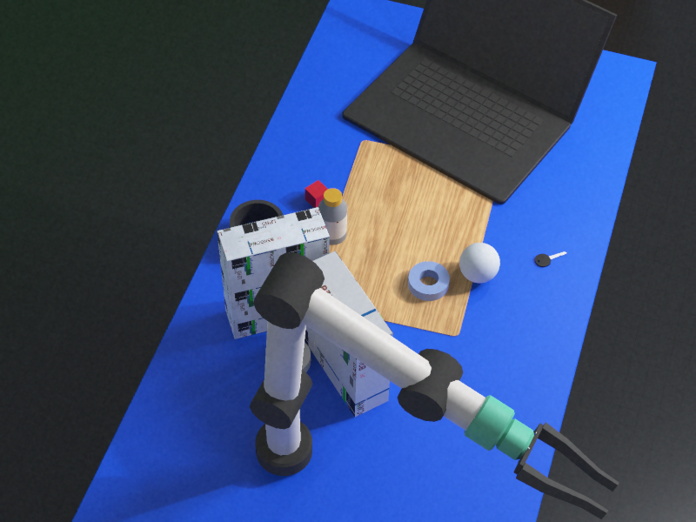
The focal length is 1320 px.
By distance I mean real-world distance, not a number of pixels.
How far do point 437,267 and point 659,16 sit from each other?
2051mm

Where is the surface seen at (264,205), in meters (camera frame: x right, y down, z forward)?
(-0.140, -0.093, 2.231)

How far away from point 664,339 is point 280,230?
154.6cm

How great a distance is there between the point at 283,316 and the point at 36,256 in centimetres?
187.7

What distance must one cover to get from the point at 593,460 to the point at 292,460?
1.27 metres

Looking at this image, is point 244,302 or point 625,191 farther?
point 625,191

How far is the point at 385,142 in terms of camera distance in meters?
2.38

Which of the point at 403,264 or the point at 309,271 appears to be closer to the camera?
the point at 309,271

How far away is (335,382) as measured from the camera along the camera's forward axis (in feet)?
6.74

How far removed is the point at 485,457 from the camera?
2.00 m

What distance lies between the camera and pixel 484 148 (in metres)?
2.36

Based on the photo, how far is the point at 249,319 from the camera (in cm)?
208.7

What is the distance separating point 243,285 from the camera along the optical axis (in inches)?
79.18

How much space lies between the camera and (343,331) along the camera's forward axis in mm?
1657

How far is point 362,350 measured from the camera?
1.67 meters

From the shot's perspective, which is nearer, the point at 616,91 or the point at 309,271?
the point at 309,271

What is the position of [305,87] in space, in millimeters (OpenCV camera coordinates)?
(-79, -324, 2460)
